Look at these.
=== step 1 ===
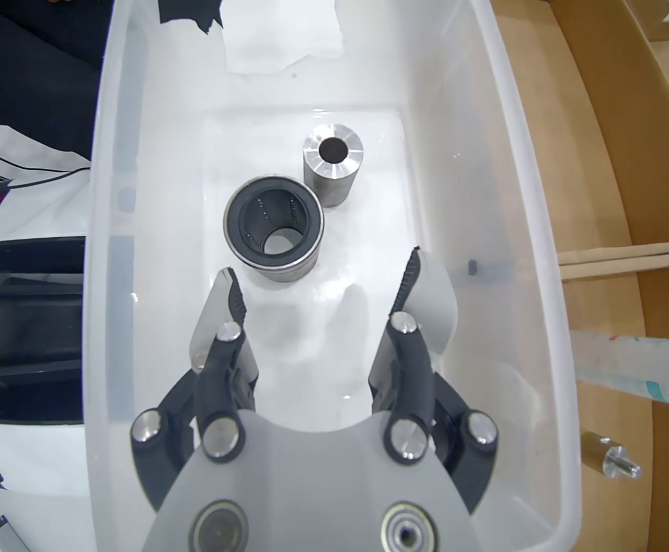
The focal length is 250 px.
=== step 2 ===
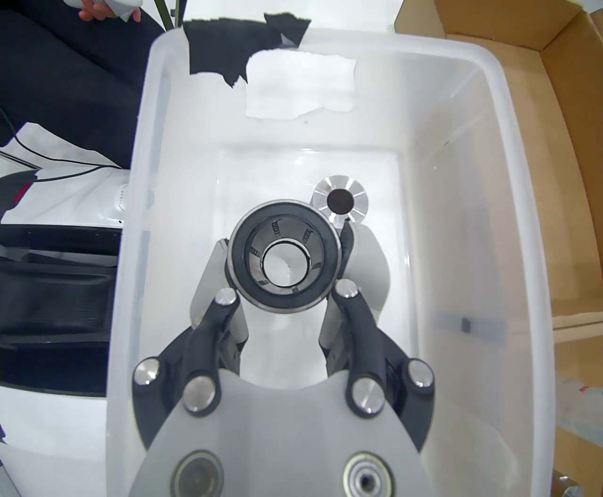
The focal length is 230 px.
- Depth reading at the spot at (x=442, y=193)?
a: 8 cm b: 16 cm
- b: 16 cm
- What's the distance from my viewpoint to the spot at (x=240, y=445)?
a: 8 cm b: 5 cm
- b: 5 cm
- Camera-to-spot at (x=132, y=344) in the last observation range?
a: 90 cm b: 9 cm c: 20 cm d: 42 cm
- b: 9 cm
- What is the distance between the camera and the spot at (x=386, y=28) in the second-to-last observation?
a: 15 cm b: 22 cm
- a: 15 cm
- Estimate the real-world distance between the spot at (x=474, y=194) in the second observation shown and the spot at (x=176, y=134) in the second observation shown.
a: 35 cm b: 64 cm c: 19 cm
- c: 19 cm
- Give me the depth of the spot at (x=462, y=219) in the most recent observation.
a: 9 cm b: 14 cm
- b: 14 cm
